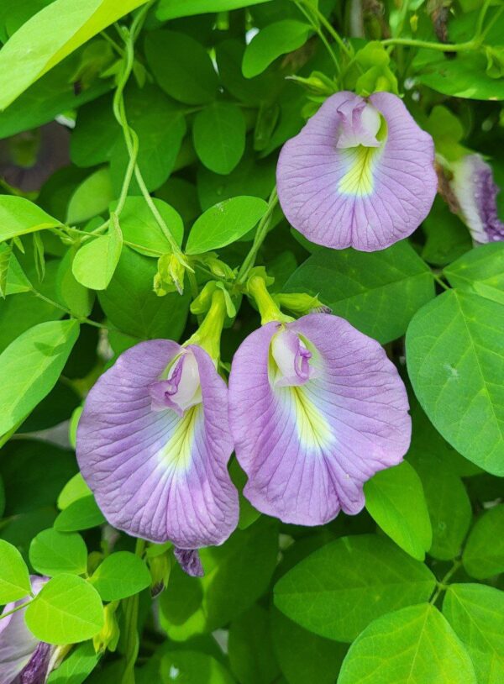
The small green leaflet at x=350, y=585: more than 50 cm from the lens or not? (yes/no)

no

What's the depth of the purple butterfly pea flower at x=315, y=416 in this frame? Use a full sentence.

In camera coordinates, the purple butterfly pea flower at x=315, y=416 has a depth of 25.5 cm.

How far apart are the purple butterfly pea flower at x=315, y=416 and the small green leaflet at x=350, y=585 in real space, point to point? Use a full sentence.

Taking depth into account, the purple butterfly pea flower at x=315, y=416 and the small green leaflet at x=350, y=585 are 5.2 cm apart.

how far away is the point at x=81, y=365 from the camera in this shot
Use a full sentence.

By my estimate, the point at x=81, y=365 is 36.0 cm from the camera.

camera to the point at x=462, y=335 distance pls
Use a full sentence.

The camera sees the point at x=462, y=335 at a depth of 27.4 cm.

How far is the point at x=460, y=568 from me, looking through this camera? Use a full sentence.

The z-distance from the camera to the point at x=460, y=568 is 30.4 cm.

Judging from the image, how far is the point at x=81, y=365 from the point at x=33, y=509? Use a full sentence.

The vector from the point at x=81, y=365 to the point at x=33, y=509 has a length of 4.7 cm.

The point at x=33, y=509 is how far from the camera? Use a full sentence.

The camera is separated from the point at x=33, y=509 by 34.3 cm.

